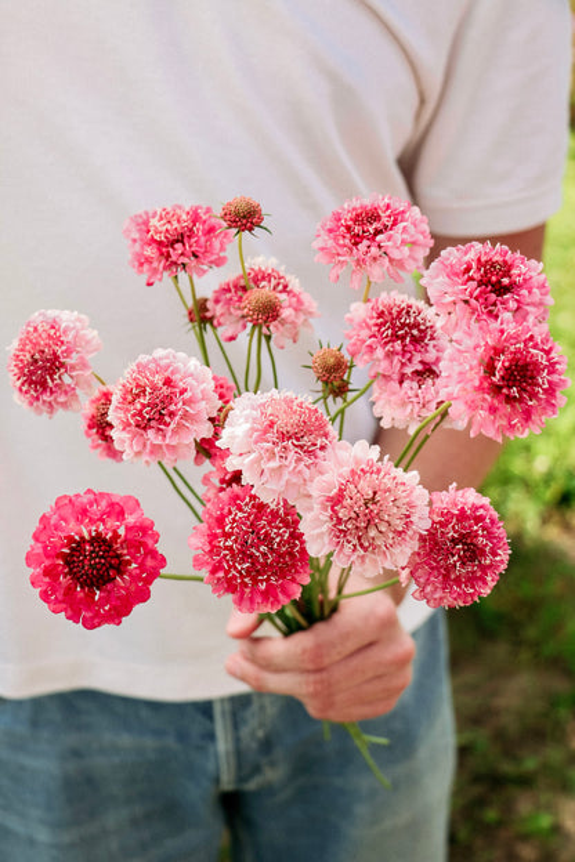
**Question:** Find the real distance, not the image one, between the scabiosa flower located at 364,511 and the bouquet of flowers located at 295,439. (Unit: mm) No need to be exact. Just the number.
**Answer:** 45

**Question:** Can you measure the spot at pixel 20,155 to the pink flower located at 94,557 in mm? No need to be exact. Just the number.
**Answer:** 376

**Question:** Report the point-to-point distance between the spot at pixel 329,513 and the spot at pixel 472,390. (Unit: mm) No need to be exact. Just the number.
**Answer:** 86

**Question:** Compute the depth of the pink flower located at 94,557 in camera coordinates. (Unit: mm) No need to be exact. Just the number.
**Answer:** 579

